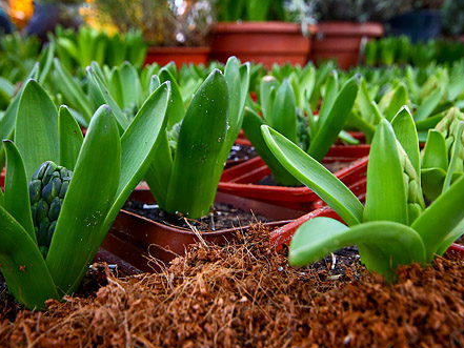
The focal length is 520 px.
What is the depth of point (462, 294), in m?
0.174
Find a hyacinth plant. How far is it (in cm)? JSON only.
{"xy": [404, 202], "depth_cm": 19.3}
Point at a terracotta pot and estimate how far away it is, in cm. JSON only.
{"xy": [454, 250], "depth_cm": 22.3}
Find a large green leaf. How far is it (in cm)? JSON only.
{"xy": [85, 203], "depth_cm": 20.0}
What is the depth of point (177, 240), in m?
0.237
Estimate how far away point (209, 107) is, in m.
0.234
